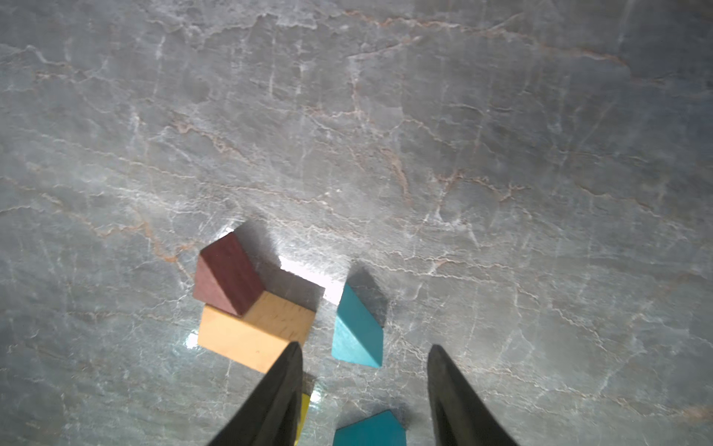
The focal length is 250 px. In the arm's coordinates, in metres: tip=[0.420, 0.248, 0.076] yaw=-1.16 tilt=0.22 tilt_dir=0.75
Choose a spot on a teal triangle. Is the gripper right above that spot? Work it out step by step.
Teal triangle: pixel (357, 341)
Spot straight below the gripper: (370, 274)
Offset right in the image ≈ -0.006 m
Offset up in the image ≈ -0.023 m
Image right, in the arm's axes = (cos(yaw), sin(yaw)) = (cos(-1.16), sin(-1.16)) = (0.399, -0.917)
Image up, in the arm's axes = (-sin(yaw), cos(yaw)) = (0.917, 0.399)
Move = offset right * image right + offset up * image up = -0.006 * (0.399, -0.917) + (-0.023) * (0.917, 0.399) = (-0.023, -0.004) m
New position = tip + move = (0.420, 0.248) + (-0.023, -0.004) = (0.397, 0.244) m
Distance to move = sqrt((-0.023)^2 + (-0.004)^2) = 0.023 m
Lined up (within 0.02 m)? 0.023 >= 0.02, so no
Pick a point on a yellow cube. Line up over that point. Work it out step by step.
Yellow cube: pixel (251, 339)
Spot straight below the gripper: (370, 274)
Offset right in the image ≈ -0.068 m
Offset up in the image ≈ -0.028 m
Image right, in the arm's axes = (cos(yaw), sin(yaw)) = (cos(-1.16), sin(-1.16)) = (0.399, -0.917)
Image up, in the arm's axes = (-sin(yaw), cos(yaw)) = (0.917, 0.399)
Move = offset right * image right + offset up * image up = -0.068 * (0.399, -0.917) + (-0.028) * (0.917, 0.399) = (-0.053, 0.051) m
New position = tip + move = (0.420, 0.248) + (-0.053, 0.051) = (0.367, 0.299) m
Distance to move = sqrt((-0.053)^2 + 0.051^2) = 0.074 m
Lined up before the move (within 0.02 m)? 0.074 >= 0.02, so no
